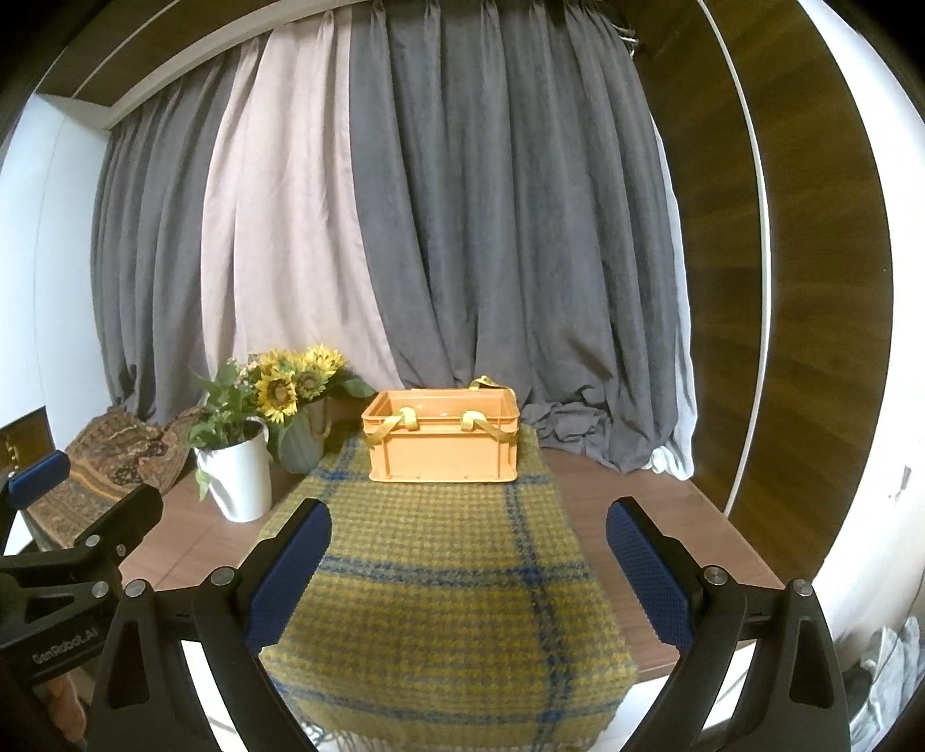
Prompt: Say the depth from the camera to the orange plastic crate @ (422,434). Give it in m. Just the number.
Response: 0.648

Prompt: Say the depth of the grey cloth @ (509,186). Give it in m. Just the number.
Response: 0.648

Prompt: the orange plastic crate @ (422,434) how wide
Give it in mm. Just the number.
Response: 277

